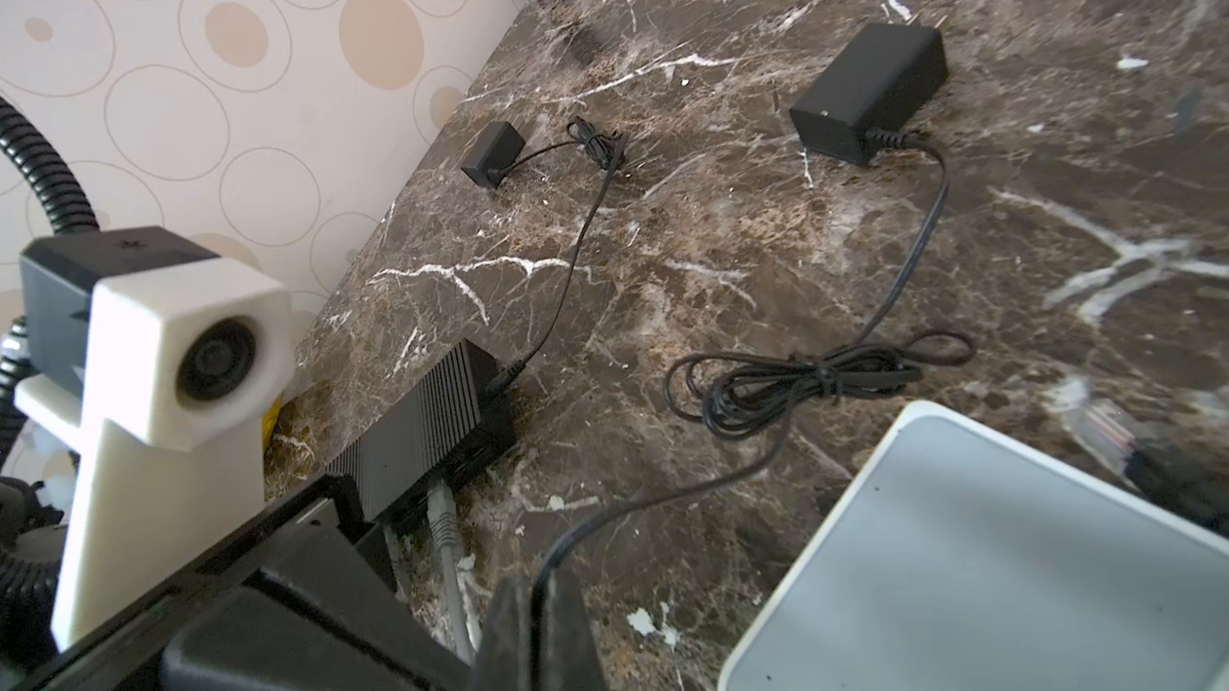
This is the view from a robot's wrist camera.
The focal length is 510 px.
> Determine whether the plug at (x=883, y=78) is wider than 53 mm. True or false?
False.
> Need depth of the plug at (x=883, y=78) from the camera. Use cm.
20.9 cm.
